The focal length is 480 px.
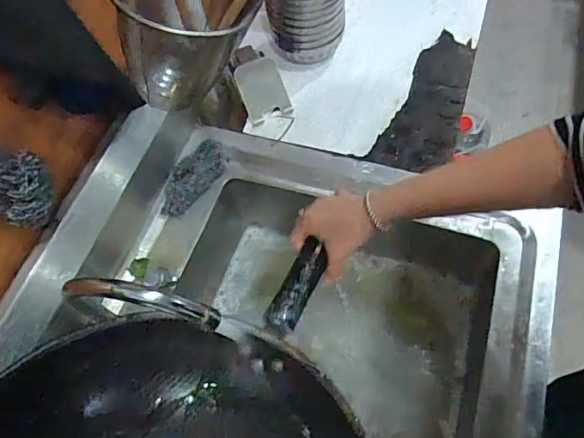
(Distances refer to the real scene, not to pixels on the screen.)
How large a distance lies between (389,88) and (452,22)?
18.6 cm

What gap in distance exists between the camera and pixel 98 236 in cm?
64.4

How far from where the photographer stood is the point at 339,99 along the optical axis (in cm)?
72.9

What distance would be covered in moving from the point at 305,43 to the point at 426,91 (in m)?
0.202

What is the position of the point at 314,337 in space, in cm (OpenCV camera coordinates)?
(3.7, 18.1, 74.9)

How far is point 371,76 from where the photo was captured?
29.51 inches

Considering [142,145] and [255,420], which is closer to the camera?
[255,420]

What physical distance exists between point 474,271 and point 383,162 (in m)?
0.241

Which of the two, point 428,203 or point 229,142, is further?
point 229,142

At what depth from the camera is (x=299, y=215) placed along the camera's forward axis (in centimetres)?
56.3

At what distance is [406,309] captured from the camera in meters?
0.762

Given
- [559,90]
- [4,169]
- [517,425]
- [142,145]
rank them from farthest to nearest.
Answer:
1. [559,90]
2. [142,145]
3. [517,425]
4. [4,169]

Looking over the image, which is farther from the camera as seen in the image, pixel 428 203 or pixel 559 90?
pixel 559 90

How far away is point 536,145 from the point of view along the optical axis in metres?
0.420

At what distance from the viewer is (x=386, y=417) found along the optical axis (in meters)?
0.704

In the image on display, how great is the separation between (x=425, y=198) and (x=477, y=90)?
4.461 feet

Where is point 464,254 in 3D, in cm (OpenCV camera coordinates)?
(28.1, 5.6, 76.5)

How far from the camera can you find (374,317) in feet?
2.497

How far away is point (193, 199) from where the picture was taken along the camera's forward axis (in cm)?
68.1

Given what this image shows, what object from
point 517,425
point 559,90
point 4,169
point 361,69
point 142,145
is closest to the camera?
point 4,169

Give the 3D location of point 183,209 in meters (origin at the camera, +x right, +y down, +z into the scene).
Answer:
(-0.151, -0.014, 0.683)

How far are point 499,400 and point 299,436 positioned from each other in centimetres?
23.2

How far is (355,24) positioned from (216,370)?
58.2cm
